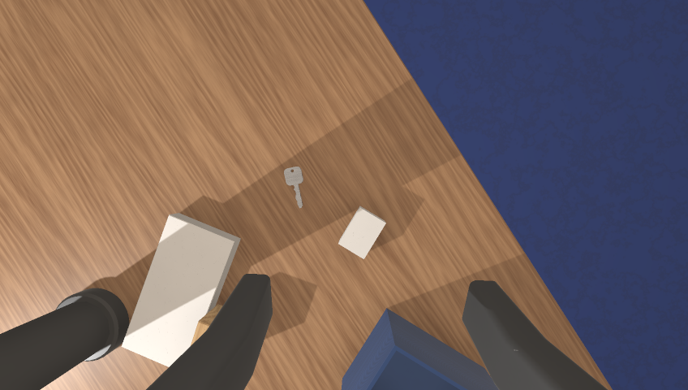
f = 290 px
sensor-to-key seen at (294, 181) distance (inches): 14
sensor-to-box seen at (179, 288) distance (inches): 14
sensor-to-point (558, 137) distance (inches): 46
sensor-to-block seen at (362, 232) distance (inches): 13
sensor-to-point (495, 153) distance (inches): 47
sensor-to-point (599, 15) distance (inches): 45
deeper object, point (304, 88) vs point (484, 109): point (484, 109)
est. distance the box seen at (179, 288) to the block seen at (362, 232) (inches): 9
